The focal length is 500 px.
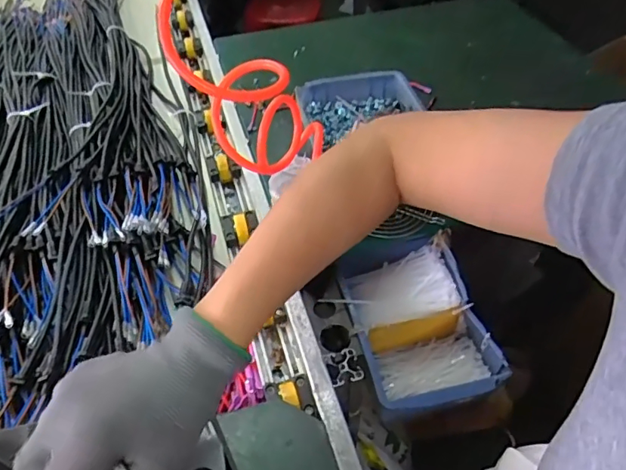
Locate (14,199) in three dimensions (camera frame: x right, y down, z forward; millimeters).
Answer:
(-488, -57, 827)

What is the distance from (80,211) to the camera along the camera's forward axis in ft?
2.60

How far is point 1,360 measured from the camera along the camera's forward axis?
2.041ft

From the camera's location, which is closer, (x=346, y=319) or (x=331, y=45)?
(x=346, y=319)

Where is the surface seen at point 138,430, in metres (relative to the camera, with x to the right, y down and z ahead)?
(-0.098, 0.109, 0.282)

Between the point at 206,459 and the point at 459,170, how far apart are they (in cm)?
27.9

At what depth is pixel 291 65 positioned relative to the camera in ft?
3.38

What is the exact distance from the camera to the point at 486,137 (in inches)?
12.46

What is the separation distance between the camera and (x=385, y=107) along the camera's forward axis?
2.759ft

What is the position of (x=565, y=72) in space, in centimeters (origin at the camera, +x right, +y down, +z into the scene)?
(50.6, -32.6, 101.0)

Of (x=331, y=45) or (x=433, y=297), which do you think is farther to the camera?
(x=331, y=45)

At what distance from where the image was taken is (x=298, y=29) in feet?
3.47

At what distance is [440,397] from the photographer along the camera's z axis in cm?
59.3

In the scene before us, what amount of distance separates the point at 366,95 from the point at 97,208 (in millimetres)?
469

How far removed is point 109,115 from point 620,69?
3.461 feet

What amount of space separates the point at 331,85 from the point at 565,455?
2.112 feet

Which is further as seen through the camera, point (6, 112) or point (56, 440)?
point (6, 112)

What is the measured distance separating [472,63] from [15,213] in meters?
0.85

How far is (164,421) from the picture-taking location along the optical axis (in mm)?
290

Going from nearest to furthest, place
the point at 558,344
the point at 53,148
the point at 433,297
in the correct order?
1. the point at 433,297
2. the point at 53,148
3. the point at 558,344

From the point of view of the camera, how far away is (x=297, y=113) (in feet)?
1.72

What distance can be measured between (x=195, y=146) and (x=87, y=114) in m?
0.25

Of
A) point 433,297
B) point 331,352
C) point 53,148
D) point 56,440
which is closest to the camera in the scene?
point 56,440
